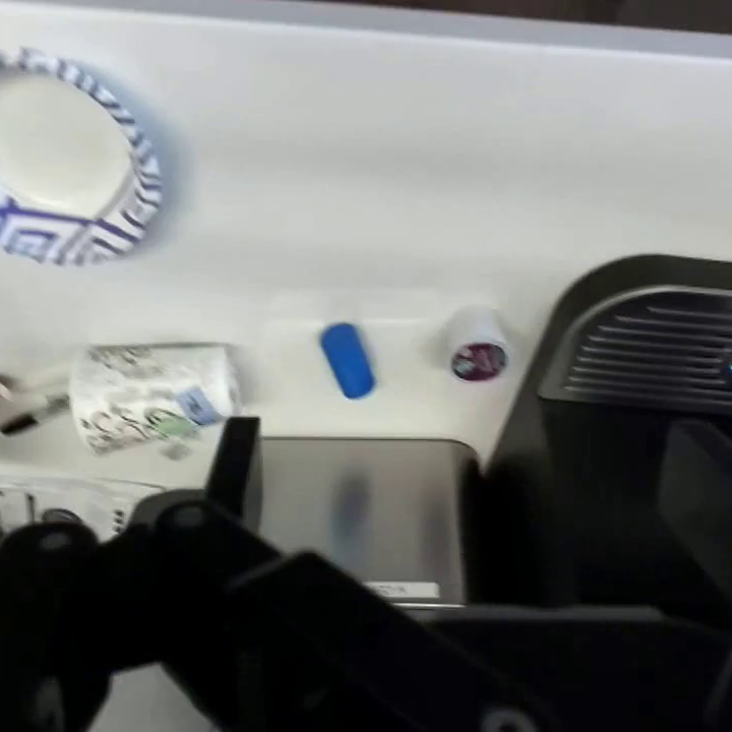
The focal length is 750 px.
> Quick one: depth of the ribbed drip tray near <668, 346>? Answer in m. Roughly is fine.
about 0.53 m
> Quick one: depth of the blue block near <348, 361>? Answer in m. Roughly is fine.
about 0.57 m
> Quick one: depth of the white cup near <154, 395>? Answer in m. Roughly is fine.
about 0.56 m
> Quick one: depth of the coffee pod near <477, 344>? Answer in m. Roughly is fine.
about 0.53 m
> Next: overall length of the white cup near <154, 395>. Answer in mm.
about 127 mm
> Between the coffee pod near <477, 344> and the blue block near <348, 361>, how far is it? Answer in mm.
about 101 mm
